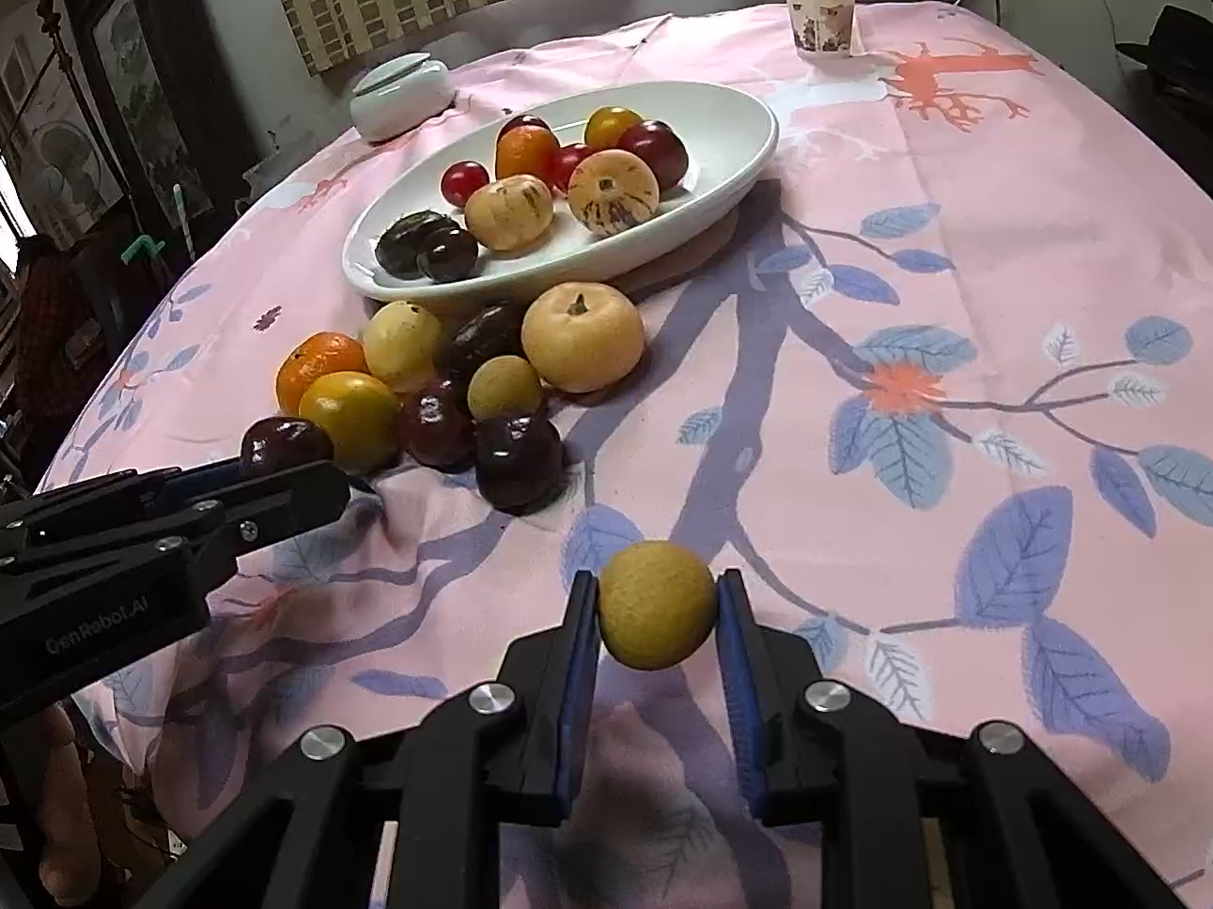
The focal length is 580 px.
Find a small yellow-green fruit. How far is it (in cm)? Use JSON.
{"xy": [656, 607], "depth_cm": 10.7}
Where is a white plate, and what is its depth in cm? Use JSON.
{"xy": [728, 131], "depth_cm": 30.7}
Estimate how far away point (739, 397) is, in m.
0.192
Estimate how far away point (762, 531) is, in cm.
15.8
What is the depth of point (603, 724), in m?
0.126
